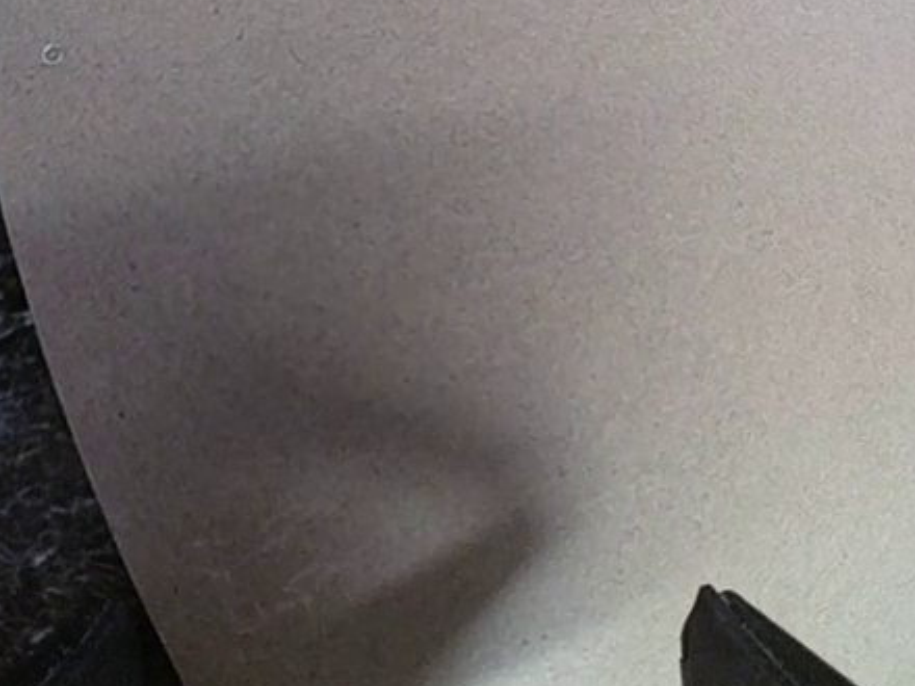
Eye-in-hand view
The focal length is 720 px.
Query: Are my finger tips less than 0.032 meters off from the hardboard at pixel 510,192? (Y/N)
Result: N.
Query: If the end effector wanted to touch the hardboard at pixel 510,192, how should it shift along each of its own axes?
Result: 0.017 meters to the right, 0.049 meters up, 0.057 meters forward.
